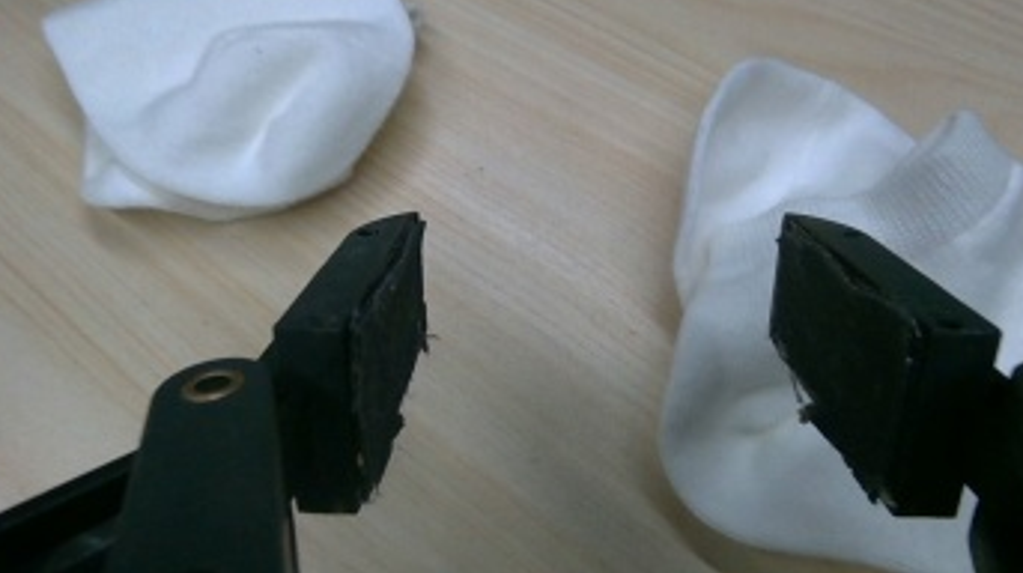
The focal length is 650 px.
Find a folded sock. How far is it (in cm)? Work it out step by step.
Position in the image: (249, 70)
Edges: (89, 135), (407, 15)
Size in the image = √((407 - 89)² + (135 - 15)²) = 340 px
Actual size ≈ 8.1 cm
Distance = focal length · actual size / size in the image = 650 · 8.1 / 340 = 15.5 cm
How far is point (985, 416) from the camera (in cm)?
6.6
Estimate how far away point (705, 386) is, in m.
0.117
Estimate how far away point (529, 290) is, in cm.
14.7
